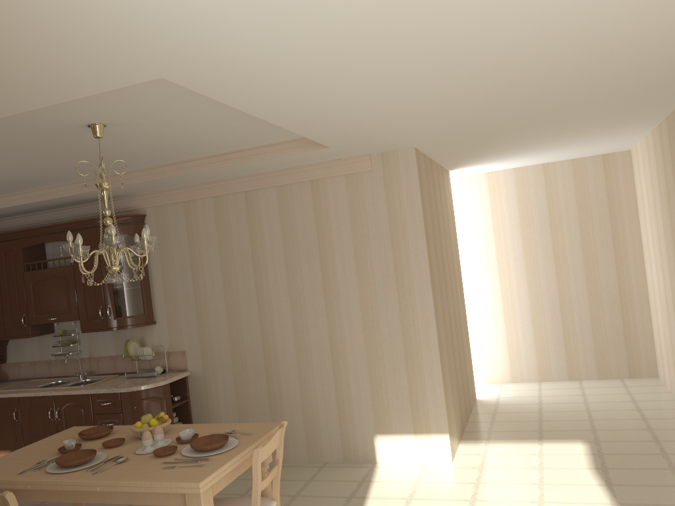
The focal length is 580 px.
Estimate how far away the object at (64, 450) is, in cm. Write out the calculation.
Edges: (58, 451), (81, 445)
Actual size ~ 14.0 cm
Size in the image = sqrt((81 - 58)**2 + (451 - 445)**2) = 24 px
Depth = focal length * actual size / size in the image = 580 * 14.0 / 24 = 338.3 cm
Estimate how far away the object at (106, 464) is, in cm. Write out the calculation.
Edges: (91, 471), (122, 455)
Actual size ~ 18.0 cm
Size in the image = sqrt((122 - 91)**2 + (471 - 455)**2) = 35 px
Depth = focal length * actual size / size in the image = 580 * 18.0 / 35 = 298.3 cm
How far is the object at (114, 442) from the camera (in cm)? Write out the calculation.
Edges: (102, 445), (125, 440)
Actual size ~ 13.4 cm
Size in the image = sqrt((125 - 102)**2 + (445 - 440)**2) = 24 px
Depth = focal length * actual size / size in the image = 580 * 13.4 / 24 = 323.8 cm
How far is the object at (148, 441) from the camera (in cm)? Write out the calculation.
Edges: (144, 431), (146, 449)
Actual size ~ 10.1 cm
Size in the image = sqrt((146 - 144)**2 + (449 - 431)**2) = 18 px
Depth = focal length * actual size / size in the image = 580 * 10.1 / 18 = 325.4 cm
